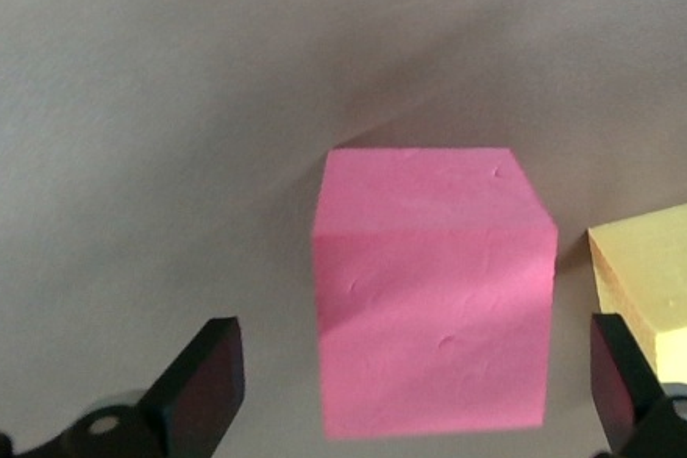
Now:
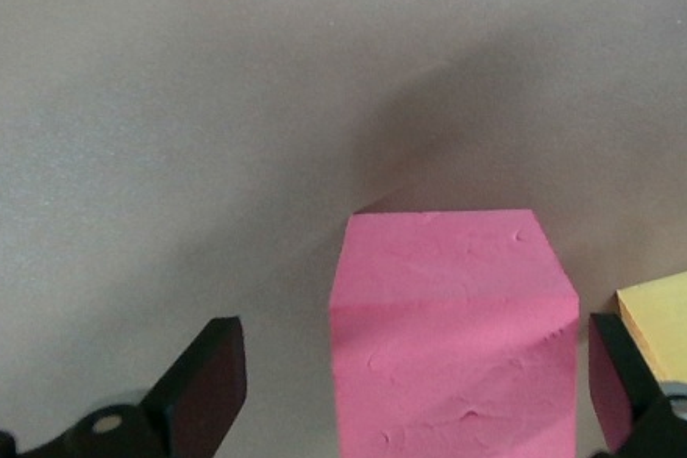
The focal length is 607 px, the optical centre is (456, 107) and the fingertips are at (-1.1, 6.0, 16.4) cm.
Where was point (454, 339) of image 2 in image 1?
[436, 267]
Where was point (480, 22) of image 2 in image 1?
out of view
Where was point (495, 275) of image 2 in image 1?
[476, 209]
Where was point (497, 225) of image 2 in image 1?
[476, 162]
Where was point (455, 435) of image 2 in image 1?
[432, 360]
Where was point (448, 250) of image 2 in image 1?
[429, 185]
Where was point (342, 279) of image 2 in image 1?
[324, 210]
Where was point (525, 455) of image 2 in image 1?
[501, 377]
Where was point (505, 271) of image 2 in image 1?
[485, 205]
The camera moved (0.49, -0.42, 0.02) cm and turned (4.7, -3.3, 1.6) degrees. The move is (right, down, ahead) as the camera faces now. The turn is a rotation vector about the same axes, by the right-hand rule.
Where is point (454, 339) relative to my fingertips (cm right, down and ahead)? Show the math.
In image 1: (436, 267)
Lens distortion: small
With the camera's turn undone = (436, 267) rotated by (-4.7, 3.3, -1.6) degrees = (476, 322)
Shift in x = 476 - 454 = 22 px
Pixels from centre = 476 - 456 = 20 px
Depth = (focal length * move right - pixels from centre * move ahead) / shift = (607 * 0.49 - 20 * 0.02) / 22 = (297.43 - 0.4) / 22 = 297.03 / 22 = 13.5 cm
Right of the camera = (x - centre x) * depth / focal length = (454 - 456) * 13.5 / 607 = 0.0 cm
Down from the camera = (y - centre y) * depth / focal length = (339 - 107) * 13.5 / 607 = 5.2 cm
From the fingertips = (right, down, depth) - fingertips = (0.0, 5.2, 13.5) - (-1.1, 6.0, 16.4) = (1.1, -0.8, -2.9) cm
Between the fingers? maybe
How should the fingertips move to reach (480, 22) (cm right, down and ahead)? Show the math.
In image 1: out of view, so can't triangulate
Depth: about 18.2 cm
Right of the camera = (x - centre x) * depth / focal length = (480 - 456) * 18.2 / 607 = 0.7 cm
Down from the camera = (y - centre y) * depth / focal length = (22 - 107) * 18.2 / 607 = -2.5 cm
From the fingertips = (right, down, depth) - fingertips = (0.7, -2.5, 18.2) - (-1.1, 6.0, 16.4) = (1.8, -8.5, 1.8) cm
Between the fingers? no
